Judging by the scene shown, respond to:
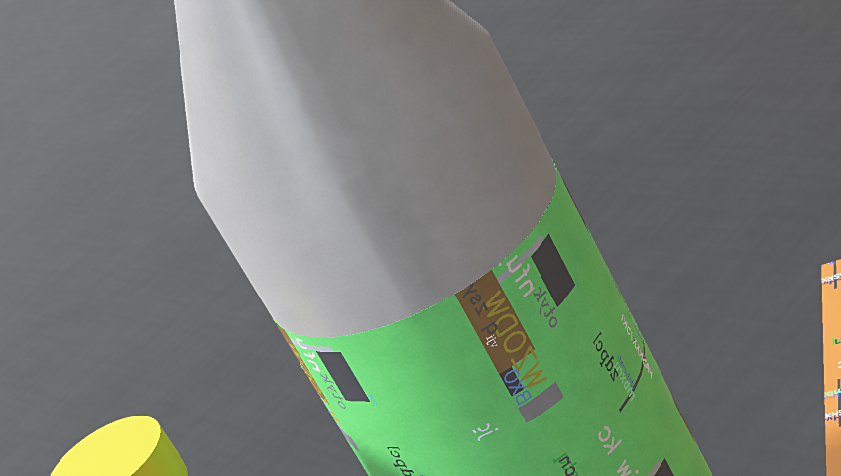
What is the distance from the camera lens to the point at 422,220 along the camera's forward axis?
1.305ft

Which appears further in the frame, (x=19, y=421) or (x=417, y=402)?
(x=19, y=421)

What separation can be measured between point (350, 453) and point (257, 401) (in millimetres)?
77

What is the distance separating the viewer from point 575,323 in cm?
42.4

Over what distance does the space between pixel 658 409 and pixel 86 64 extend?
83.2cm

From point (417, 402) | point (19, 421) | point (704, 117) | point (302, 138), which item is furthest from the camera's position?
point (19, 421)

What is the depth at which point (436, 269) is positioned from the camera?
0.403m

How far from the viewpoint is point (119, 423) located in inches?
17.25

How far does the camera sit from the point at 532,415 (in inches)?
16.60

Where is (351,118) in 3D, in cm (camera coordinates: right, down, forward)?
(-1.4, -2.5, 39.0)

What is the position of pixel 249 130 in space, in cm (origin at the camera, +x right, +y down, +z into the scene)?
(-3.6, -2.3, 39.6)

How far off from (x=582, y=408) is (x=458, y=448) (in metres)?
0.030

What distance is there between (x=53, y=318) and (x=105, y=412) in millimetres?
122

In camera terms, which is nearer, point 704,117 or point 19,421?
point 704,117

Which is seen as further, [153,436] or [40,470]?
[40,470]

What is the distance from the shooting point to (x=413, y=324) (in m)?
0.408

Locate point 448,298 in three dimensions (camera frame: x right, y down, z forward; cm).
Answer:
(0.6, 1.3, 40.6)

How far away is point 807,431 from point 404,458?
0.176 m

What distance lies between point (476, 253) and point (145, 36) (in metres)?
0.839

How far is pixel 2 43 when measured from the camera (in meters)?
1.361

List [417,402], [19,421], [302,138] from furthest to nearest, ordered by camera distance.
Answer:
[19,421]
[417,402]
[302,138]

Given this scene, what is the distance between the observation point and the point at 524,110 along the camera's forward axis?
1.387 feet

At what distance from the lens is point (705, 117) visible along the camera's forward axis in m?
0.757
